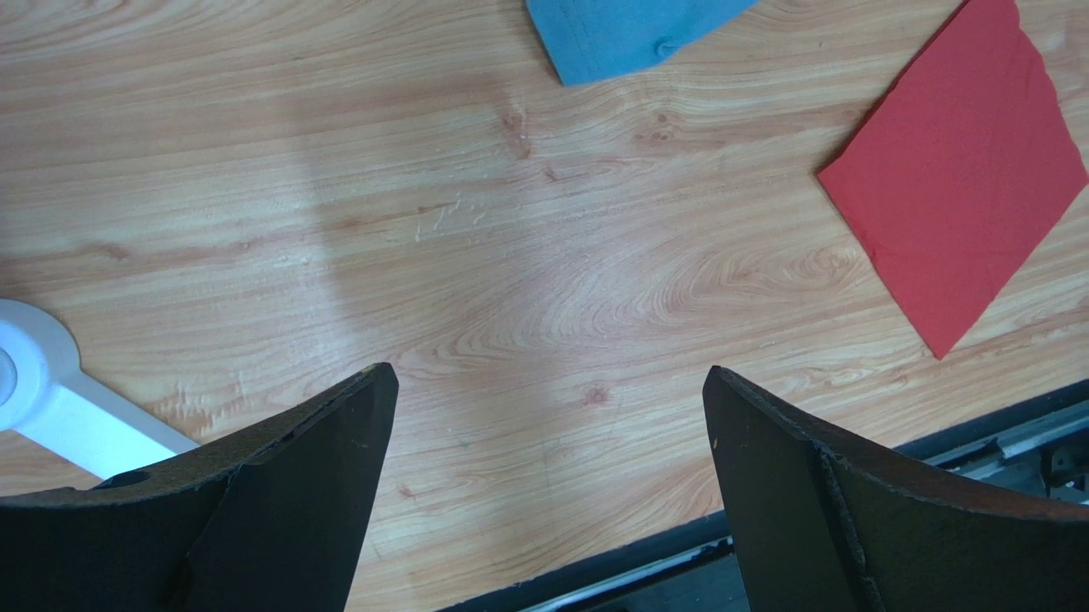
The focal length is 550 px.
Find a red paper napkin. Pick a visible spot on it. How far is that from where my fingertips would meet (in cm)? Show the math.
Where the fingertips would meet: at (549, 381), depth ≈ 14.9 cm
Red paper napkin: at (955, 179), depth ≈ 40.5 cm
Forward = object depth − fingertip depth = 40.5 − 14.9 = 25.6 cm
Right of the fingertips ≈ 29.9 cm
Down from the fingertips ≈ -11.7 cm
Distance = √(forward² + right² + down²) = √(25.6² + 29.9² + (-11.7)²) = 41.1 cm
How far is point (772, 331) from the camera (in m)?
0.39
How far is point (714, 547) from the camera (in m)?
0.42
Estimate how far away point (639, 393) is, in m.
0.37
